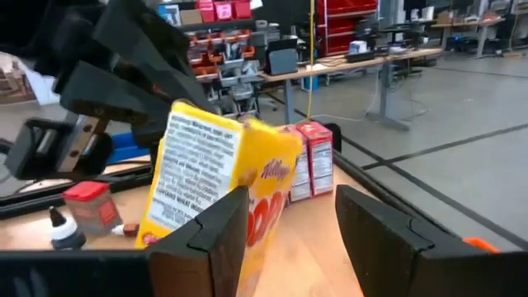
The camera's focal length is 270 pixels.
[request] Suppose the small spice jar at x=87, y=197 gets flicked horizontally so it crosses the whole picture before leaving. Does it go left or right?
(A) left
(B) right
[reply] (B) right
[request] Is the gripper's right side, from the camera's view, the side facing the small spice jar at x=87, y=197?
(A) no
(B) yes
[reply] (A) no
